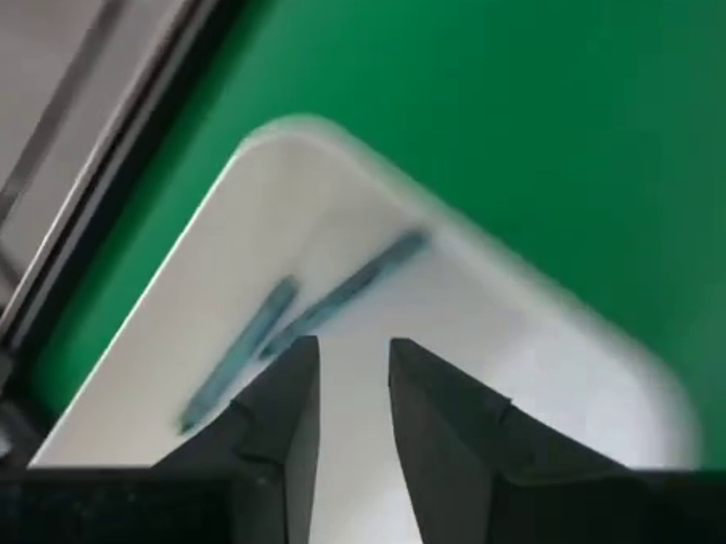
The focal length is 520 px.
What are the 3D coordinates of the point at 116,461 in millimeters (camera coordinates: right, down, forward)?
(-111, 85, 223)

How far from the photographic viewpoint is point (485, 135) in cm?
21.4

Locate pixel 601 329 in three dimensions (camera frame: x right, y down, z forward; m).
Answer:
(0.086, 0.021, 0.198)

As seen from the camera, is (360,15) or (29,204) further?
(29,204)

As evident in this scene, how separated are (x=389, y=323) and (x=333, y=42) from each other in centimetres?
13.0

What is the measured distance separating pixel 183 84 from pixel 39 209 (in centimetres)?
139.4

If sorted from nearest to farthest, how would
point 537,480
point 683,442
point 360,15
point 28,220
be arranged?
1. point 537,480
2. point 683,442
3. point 360,15
4. point 28,220

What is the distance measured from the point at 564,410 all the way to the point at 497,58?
0.456 ft

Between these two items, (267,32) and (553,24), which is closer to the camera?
(553,24)

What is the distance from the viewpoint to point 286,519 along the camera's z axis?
51mm

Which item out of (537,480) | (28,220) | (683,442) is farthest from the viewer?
(28,220)

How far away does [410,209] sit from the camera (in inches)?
8.76

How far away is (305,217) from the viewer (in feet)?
0.77

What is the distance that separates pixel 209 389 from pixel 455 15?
0.663 ft

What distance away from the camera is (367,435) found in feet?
0.73

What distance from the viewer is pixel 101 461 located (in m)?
0.21

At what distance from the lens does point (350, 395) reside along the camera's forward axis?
226 mm

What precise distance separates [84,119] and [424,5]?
55.07 inches

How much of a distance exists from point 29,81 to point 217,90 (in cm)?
154.7

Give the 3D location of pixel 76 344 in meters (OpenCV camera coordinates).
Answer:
(-0.160, 0.040, 0.275)

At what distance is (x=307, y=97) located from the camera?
23.9 cm

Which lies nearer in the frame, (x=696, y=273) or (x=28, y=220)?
(x=696, y=273)

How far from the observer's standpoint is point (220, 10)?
0.24 m
